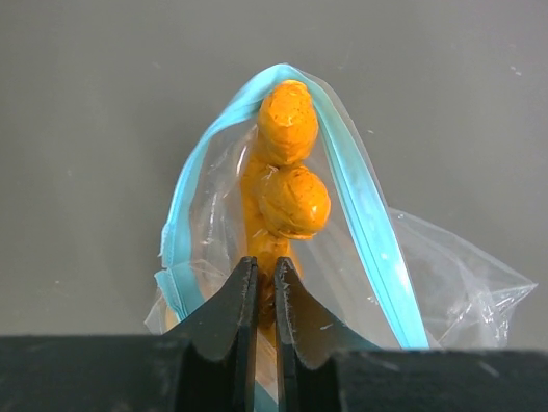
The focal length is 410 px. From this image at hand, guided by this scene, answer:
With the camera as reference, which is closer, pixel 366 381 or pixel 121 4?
pixel 366 381

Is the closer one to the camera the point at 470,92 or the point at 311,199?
the point at 311,199

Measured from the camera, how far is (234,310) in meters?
0.093

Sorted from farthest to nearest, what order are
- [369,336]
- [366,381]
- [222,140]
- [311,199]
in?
[369,336], [222,140], [311,199], [366,381]

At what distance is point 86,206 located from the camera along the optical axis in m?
0.227

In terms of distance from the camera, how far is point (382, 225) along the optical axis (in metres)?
0.135

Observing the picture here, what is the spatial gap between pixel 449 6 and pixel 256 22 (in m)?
0.128

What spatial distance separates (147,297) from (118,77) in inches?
5.01

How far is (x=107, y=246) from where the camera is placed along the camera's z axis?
228 mm

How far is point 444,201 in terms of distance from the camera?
0.857 ft

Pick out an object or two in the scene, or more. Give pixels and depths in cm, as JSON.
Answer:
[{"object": "fake food", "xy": [288, 169], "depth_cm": 13.3}]

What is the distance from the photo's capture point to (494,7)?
27.1cm

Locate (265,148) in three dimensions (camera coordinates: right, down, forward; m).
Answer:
(-0.003, -0.019, 0.135)

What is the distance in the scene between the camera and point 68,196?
0.739 feet

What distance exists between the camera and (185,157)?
236 mm

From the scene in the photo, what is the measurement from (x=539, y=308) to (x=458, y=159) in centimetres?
11.3

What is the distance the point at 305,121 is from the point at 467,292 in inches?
7.59

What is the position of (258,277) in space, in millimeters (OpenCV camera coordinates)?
(-5, 22, 127)
